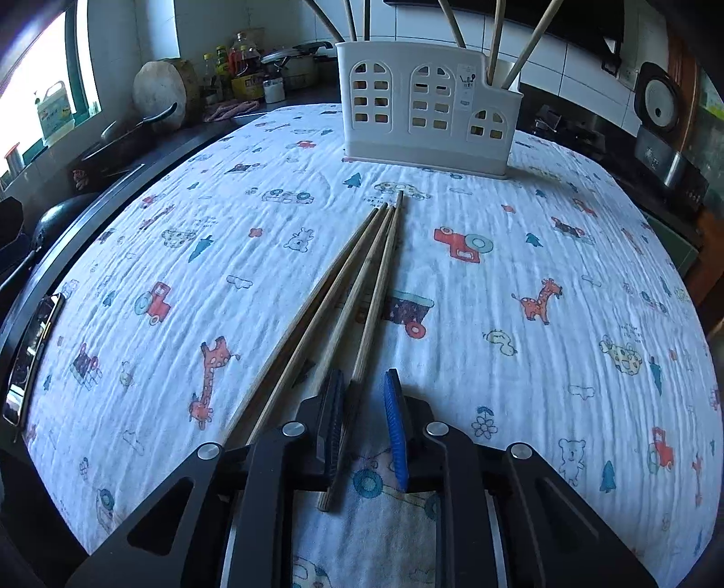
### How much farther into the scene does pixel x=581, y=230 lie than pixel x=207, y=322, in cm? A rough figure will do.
Around 6 centimeters.

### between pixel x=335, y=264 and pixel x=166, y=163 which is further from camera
Pixel x=166, y=163.

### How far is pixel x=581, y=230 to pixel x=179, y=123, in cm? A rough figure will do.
Around 103 centimeters.

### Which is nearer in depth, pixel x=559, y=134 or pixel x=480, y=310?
Pixel x=480, y=310.

